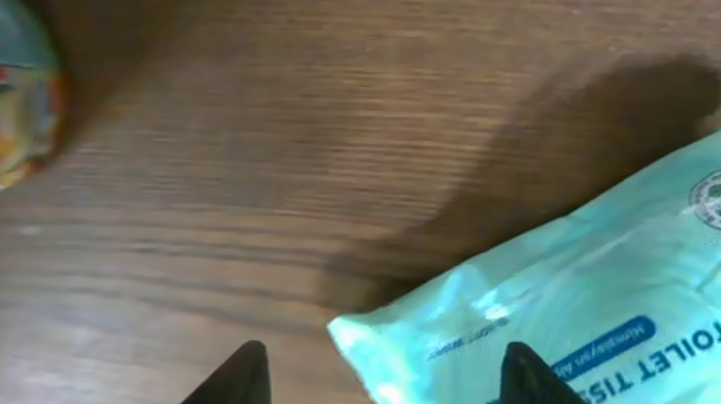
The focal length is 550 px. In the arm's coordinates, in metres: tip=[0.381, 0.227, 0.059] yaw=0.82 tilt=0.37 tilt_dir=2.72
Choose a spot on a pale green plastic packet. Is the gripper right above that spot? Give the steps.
Pale green plastic packet: pixel (701, 299)
Spot straight below the gripper: (402, 287)
Gap right in the image ≈ 0.065 m
Gap up in the image ≈ 0.008 m, after correcting for the viewing angle (in raw pixels, the point is below the landing spot)
Image right, in the arm's axes = (cos(yaw), sin(yaw)) = (cos(0.82), sin(0.82)) = (0.682, 0.731)
Image up, in the arm's axes = (-sin(yaw), cos(yaw)) = (-0.731, 0.682)
Move = gap right × image right + gap up × image up = 0.065 × (0.682, 0.731) + 0.008 × (-0.731, 0.682) = (0.038, 0.053) m
New position = tip + move = (0.381, 0.227) + (0.038, 0.053) = (0.419, 0.280) m
Distance to move = √(0.038² + 0.053²) = 0.065 m
Lined up (within 0.02 m)? 0.065 ≥ 0.02, so no
